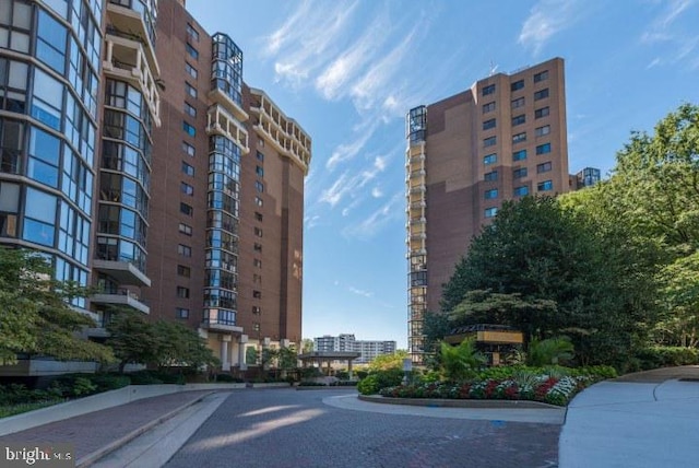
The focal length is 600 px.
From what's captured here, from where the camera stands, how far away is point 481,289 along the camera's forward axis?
26891mm

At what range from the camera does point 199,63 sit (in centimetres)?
6738

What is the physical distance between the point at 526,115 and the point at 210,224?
41.1 meters

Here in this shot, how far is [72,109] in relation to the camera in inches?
1129

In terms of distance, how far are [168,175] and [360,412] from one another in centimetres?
4858

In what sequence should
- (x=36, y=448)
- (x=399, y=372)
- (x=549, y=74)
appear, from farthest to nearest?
(x=549, y=74)
(x=399, y=372)
(x=36, y=448)

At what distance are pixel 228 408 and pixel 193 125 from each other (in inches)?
1972

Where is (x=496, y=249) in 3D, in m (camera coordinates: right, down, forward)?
(6.66, 0.72, 27.14)

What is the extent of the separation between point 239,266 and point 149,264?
55.9 feet

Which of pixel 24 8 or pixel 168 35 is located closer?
pixel 24 8

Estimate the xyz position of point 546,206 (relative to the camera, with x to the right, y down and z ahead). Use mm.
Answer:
(9184, -1297, 27906)

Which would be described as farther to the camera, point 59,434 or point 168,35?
point 168,35

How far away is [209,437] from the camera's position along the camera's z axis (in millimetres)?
12555

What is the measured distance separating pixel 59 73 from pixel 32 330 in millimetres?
15159

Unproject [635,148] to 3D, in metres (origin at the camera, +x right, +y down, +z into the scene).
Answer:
(16.34, -4.91, 34.28)

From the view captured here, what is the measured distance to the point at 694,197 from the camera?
30.5 meters

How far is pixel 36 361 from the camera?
76.4 feet

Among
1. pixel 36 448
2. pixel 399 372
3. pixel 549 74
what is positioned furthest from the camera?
pixel 549 74

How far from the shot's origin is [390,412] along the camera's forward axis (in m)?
16.1

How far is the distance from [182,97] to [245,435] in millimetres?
56508

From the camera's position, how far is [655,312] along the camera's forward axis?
28.2 meters

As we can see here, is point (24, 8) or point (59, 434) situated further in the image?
point (24, 8)

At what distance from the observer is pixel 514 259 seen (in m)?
26.5
